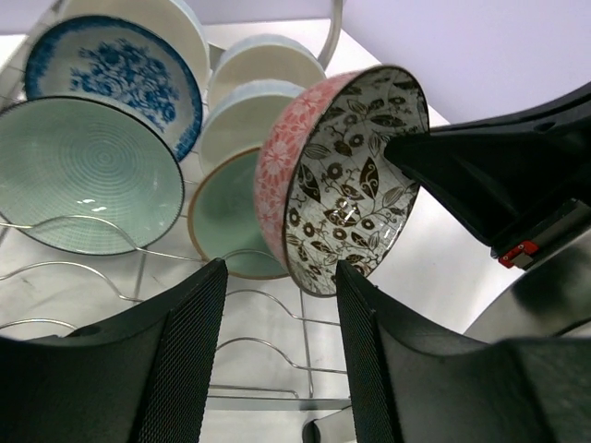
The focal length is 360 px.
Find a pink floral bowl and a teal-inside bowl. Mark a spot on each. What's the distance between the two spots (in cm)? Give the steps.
Pink floral bowl: pixel (333, 202), depth: about 22.6 cm
Teal-inside bowl: pixel (224, 228), depth: about 27.4 cm
Offset in the image plane: about 7.9 cm
Depth offset = 27.4 - 22.6 = 4.8 cm
Total distance = sqrt(offset in the image plane^2 + depth offset^2) = sqrt(7.9^2 + 4.8^2) = 9.2 cm
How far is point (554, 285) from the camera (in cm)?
9.4
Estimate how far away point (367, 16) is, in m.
0.837
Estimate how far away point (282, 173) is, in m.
0.139
